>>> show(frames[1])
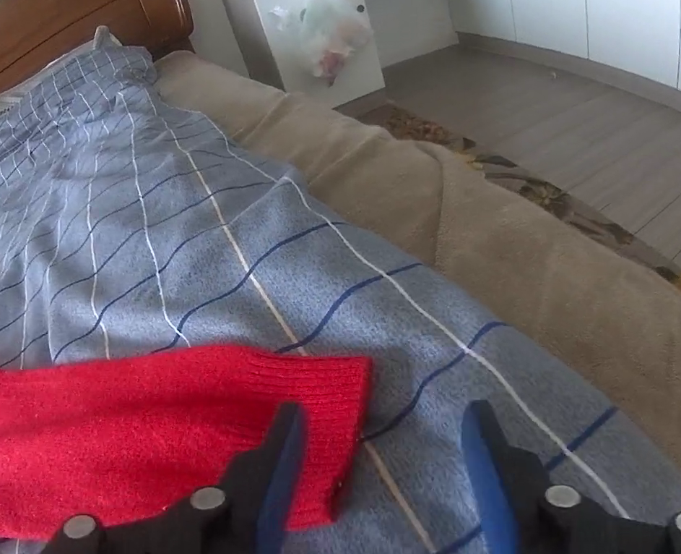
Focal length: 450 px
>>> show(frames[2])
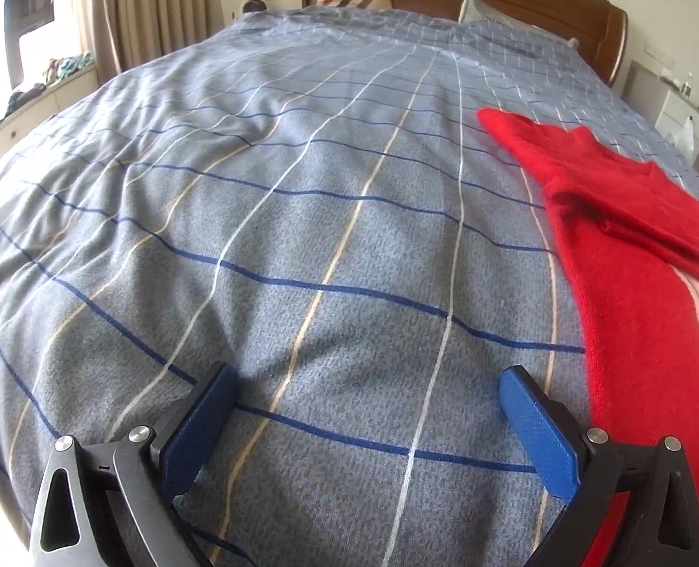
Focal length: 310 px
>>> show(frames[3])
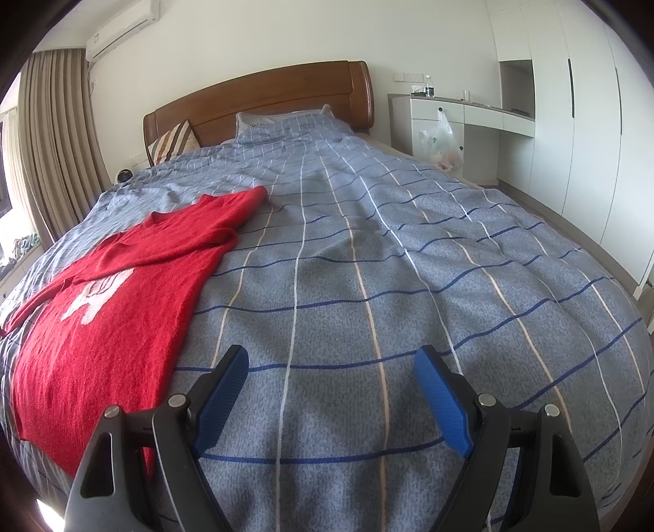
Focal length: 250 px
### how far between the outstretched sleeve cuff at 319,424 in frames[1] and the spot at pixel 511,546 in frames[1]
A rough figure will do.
roughly 9cm

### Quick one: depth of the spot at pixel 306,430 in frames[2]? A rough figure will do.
roughly 8cm

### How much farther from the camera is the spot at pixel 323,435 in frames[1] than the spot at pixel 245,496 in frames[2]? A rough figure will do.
7cm

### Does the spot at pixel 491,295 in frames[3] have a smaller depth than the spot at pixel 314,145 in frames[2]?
yes

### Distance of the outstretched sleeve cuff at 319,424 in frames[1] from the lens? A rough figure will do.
roughly 14cm

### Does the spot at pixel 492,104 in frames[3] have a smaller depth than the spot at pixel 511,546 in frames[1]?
no

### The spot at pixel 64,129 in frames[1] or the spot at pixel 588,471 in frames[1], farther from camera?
the spot at pixel 64,129 in frames[1]

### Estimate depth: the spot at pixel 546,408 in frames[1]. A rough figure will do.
roughly 12cm

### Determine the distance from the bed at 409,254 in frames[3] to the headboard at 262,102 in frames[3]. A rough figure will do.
roughly 181cm

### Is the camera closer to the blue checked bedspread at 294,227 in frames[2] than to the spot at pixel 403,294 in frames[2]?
no

